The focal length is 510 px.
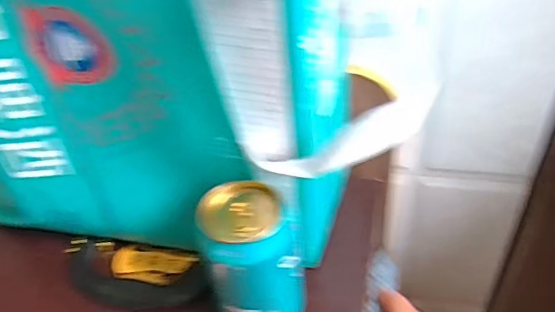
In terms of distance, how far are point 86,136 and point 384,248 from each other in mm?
385

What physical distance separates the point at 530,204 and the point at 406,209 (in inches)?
5.82

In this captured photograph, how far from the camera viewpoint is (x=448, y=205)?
1.901 ft

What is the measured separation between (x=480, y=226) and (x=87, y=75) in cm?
46.2

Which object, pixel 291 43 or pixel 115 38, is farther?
pixel 115 38

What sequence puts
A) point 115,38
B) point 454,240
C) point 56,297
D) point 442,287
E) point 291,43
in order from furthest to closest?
point 442,287
point 454,240
point 56,297
point 115,38
point 291,43

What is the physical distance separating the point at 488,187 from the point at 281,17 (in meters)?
0.37

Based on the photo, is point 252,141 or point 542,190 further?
point 542,190

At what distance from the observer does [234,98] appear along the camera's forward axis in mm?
308

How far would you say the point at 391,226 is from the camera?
60.6 cm

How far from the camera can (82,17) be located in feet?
1.03

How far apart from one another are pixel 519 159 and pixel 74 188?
16.71 inches

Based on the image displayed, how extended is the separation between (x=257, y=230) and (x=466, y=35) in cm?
27.3

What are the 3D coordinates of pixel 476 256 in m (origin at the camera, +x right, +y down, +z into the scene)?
(0.254, 0.129, 0.630)

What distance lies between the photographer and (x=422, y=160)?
1.780 ft

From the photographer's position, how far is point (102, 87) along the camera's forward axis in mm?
352

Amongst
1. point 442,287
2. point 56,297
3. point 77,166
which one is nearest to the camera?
point 77,166

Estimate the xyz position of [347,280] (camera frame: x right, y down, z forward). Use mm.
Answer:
(59, 104, 420)

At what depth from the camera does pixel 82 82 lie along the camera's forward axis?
35.0 cm

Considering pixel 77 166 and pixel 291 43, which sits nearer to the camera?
pixel 291 43

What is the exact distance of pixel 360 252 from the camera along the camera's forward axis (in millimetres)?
436

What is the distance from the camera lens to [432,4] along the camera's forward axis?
43.8cm

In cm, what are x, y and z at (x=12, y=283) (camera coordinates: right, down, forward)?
(-26.3, 12.8, 53.3)
